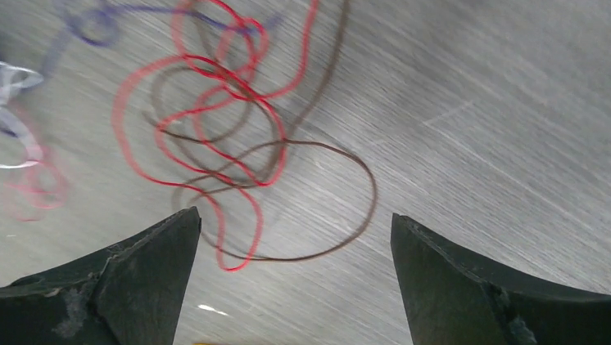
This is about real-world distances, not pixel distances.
From the spot at pixel (x=14, y=268) to the spot at pixel (x=492, y=222) it is 403 millimeters.
Between the spot at pixel (x=103, y=213) and the spot at pixel (x=418, y=280), the distance is 252 millimeters.
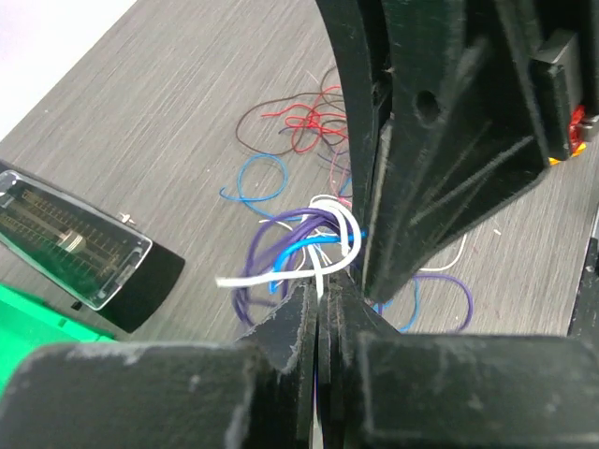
From the spot at pixel (x=302, y=56) to the spot at pixel (x=360, y=269) it is 486 millimeters.
Between the spot at pixel (x=401, y=37) and the spot at pixel (x=91, y=183), the distance is 495 millimeters.
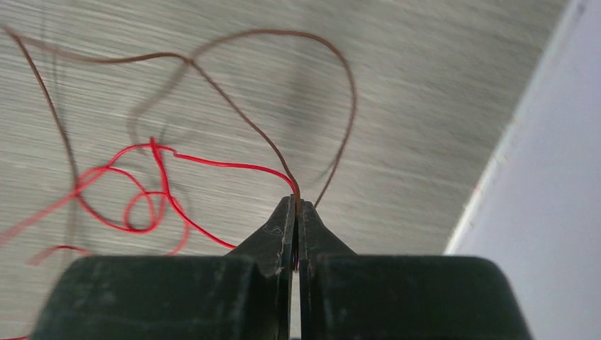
From the spot at pixel (x=511, y=21) to the spot at pixel (x=144, y=64) it is 218 millimeters.
Between the spot at pixel (x=520, y=223) and the spot at pixel (x=156, y=96), the distance is 257 millimeters.
